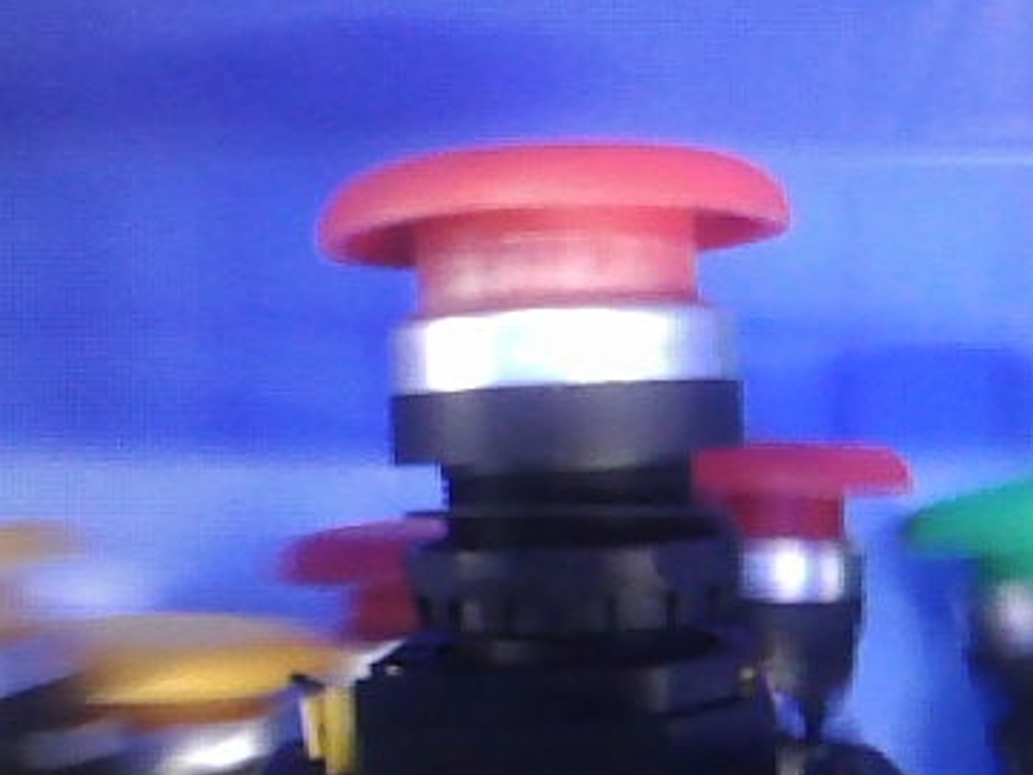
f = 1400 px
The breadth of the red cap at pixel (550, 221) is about 0.011m.
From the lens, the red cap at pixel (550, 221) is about 0.108m away.
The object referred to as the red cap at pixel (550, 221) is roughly 0.038m long.
